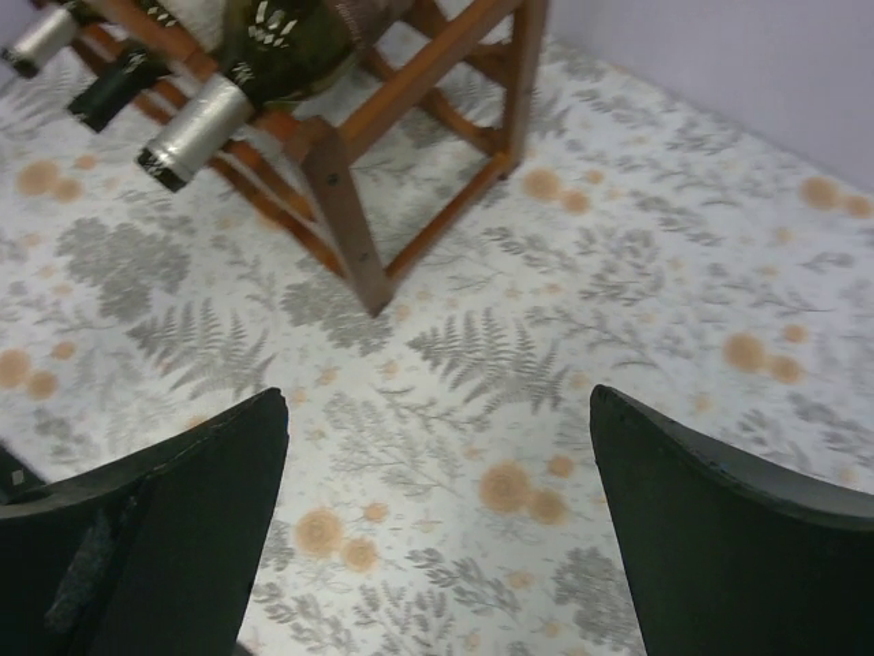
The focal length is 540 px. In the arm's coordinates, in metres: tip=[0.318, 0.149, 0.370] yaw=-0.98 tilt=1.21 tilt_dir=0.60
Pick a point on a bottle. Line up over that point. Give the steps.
Bottle: at (287, 48)
Going straight down, the gripper lands at: (454, 487)
Offset right in the picture ≈ -0.085 m
Offset up in the picture ≈ 0.216 m
Picture right, in the arm's axes = (cos(yaw), sin(yaw)) = (cos(-0.98), sin(-0.98)) = (0.557, -0.830)
Picture up, in the arm's axes = (-sin(yaw), cos(yaw)) = (0.830, 0.557)
Move = offset right * picture right + offset up * picture up = -0.085 * (0.557, -0.830) + 0.216 * (0.830, 0.557) = (0.132, 0.191) m
Goal = tip + move = (0.318, 0.149) + (0.132, 0.191) = (0.450, 0.340) m
Length of the move = sqrt(0.132^2 + 0.191^2) = 0.232 m
Lined up before the move (within 0.02 m)? 0.232 >= 0.02, so no
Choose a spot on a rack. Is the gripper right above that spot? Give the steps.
Rack: at (322, 212)
Going straight down, the gripper lands at: (454, 487)
Offset right in the picture ≈ -0.077 m
Offset up in the picture ≈ 0.151 m
Picture right, in the arm's axes = (cos(yaw), sin(yaw)) = (cos(-0.98), sin(-0.98)) = (0.557, -0.830)
Picture up, in the arm's axes = (-sin(yaw), cos(yaw)) = (0.830, 0.557)
Move = offset right * picture right + offset up * picture up = -0.077 * (0.557, -0.830) + 0.151 * (0.830, 0.557) = (0.082, 0.148) m
Goal = tip + move = (0.318, 0.149) + (0.082, 0.148) = (0.400, 0.297) m
Length of the move = sqrt(0.082^2 + 0.148^2) = 0.169 m
Lined up (within 0.02 m)? 0.169 >= 0.02, so no
